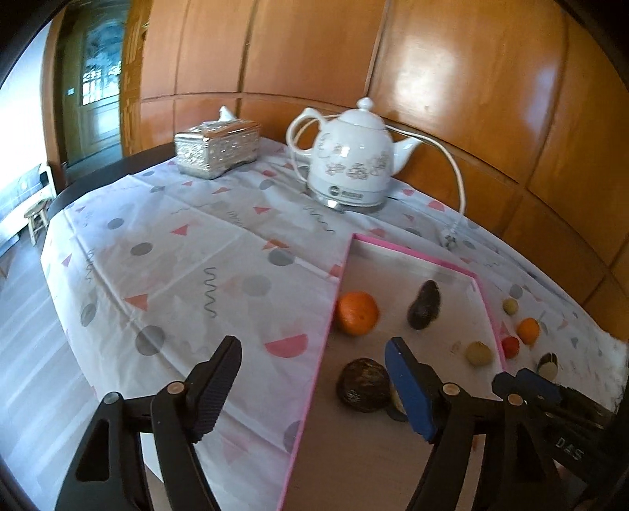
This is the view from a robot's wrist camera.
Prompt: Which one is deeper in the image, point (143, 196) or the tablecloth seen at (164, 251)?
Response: point (143, 196)

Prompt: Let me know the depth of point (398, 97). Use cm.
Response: 38.0cm

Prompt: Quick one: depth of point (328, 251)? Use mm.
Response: 302mm

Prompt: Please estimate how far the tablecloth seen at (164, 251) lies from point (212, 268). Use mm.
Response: 76mm

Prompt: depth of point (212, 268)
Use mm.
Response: 250mm

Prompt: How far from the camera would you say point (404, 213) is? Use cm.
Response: 43.4cm

